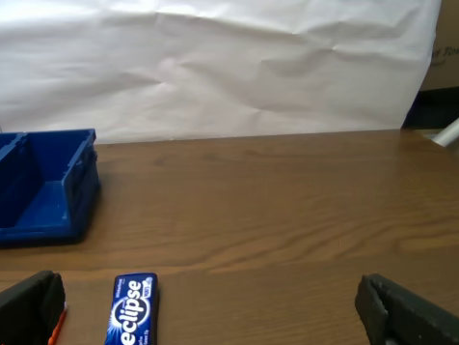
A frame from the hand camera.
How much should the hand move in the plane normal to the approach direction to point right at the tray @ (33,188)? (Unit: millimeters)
261 millimeters left, 152 millimeters down
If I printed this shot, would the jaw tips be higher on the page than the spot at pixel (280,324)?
yes
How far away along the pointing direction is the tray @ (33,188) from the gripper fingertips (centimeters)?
approximately 30.6 centimeters
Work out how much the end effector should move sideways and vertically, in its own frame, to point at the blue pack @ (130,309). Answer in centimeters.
7.1 centimeters left, 14.7 centimeters down
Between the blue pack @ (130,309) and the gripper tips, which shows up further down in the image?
the blue pack @ (130,309)
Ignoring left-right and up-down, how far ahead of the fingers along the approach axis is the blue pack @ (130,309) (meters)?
approximately 0.104 meters
